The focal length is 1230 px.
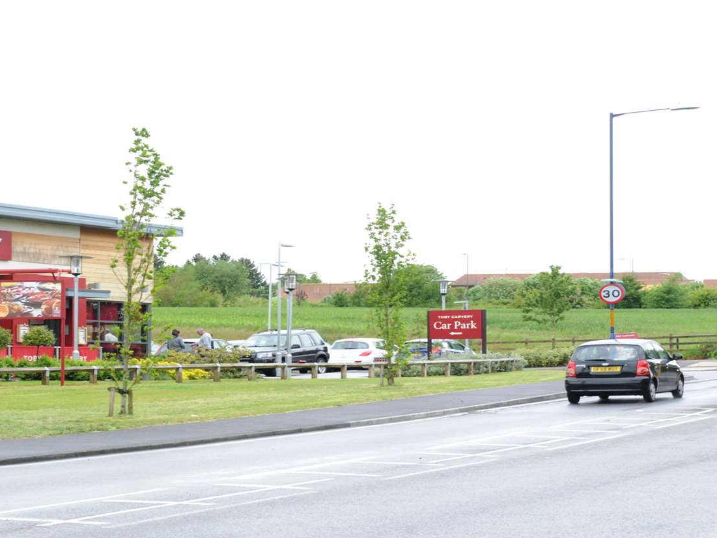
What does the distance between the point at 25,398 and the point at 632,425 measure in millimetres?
13930

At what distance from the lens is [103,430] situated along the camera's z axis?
20636 mm

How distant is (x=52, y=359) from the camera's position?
37.8 meters

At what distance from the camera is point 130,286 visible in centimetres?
2332

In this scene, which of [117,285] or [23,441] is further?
[117,285]

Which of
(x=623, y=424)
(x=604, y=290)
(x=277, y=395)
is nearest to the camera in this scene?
(x=623, y=424)

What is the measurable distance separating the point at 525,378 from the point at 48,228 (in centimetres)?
1959

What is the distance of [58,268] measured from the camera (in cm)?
4659

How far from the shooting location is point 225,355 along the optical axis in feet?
134

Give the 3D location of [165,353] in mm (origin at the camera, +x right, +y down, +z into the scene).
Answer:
(-6246, 2744, 39452)

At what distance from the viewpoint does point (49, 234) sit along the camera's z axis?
4674 cm

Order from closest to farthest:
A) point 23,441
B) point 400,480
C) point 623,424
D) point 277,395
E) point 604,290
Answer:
point 400,480
point 23,441
point 623,424
point 277,395
point 604,290

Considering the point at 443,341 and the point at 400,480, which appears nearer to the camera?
the point at 400,480

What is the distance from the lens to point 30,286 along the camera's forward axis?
37007 millimetres

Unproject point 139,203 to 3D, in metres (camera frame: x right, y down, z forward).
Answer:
(-4.23, -1.26, 23.52)

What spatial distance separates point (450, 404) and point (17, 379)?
1492 cm

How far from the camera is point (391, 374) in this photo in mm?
34135

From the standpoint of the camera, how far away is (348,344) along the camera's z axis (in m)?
49.0

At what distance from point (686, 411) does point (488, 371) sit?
18.5 meters

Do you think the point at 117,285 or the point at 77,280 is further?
the point at 117,285

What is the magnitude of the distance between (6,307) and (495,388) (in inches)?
585

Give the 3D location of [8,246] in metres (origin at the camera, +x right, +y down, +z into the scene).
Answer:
(-12.86, -0.83, 44.77)

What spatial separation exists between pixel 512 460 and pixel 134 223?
10.1 metres
